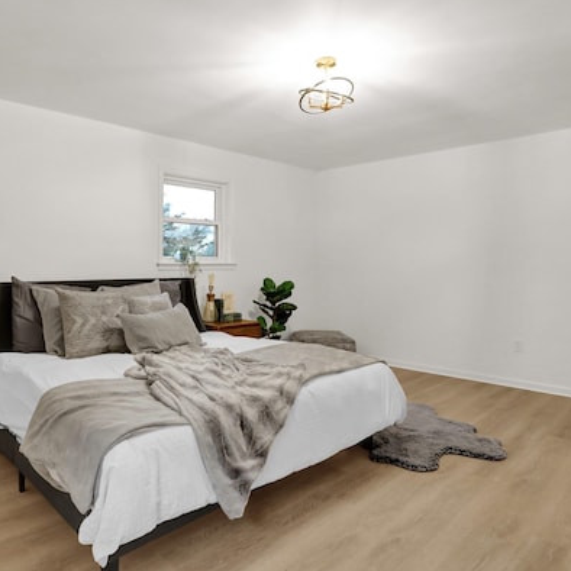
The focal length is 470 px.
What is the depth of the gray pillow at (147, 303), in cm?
338.5
